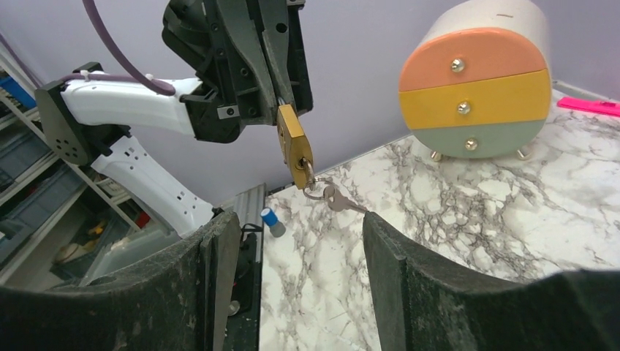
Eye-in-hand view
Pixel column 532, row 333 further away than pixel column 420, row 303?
no

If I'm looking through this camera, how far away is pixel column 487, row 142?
0.556 m

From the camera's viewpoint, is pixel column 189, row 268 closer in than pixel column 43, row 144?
yes

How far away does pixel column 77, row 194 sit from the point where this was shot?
2.369 m

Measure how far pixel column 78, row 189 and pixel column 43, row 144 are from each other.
0.387 m

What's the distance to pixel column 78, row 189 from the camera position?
2.392 m

